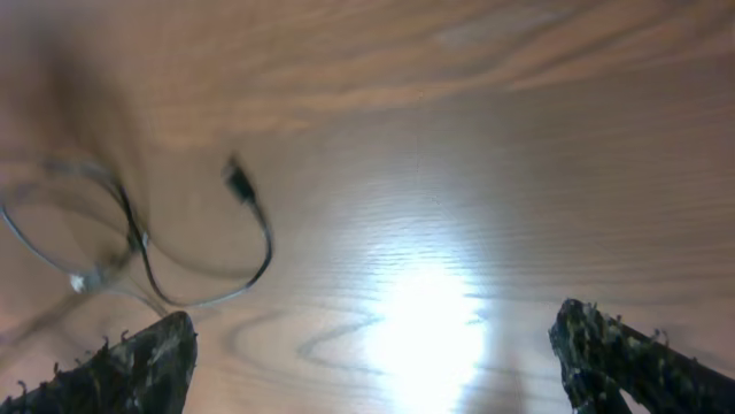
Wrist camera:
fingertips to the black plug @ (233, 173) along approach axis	11 in
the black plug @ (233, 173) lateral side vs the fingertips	left
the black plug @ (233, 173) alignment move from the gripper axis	left: 5 in, down: 2 in
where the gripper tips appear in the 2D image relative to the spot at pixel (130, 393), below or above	above
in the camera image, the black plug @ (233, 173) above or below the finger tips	above
